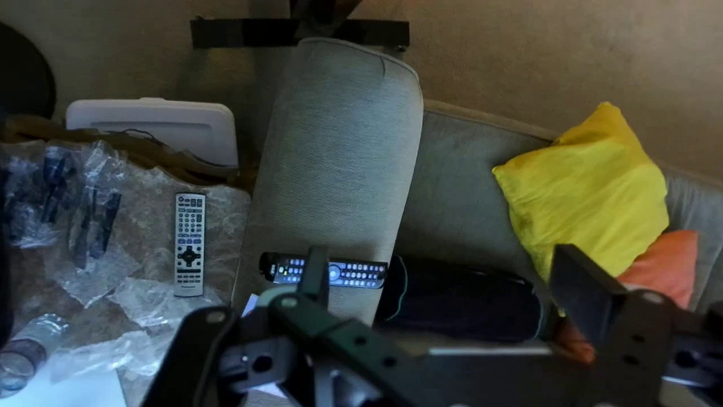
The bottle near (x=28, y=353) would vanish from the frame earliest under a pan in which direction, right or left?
right
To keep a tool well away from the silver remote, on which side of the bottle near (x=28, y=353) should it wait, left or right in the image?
left
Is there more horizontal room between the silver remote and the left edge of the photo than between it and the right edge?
no
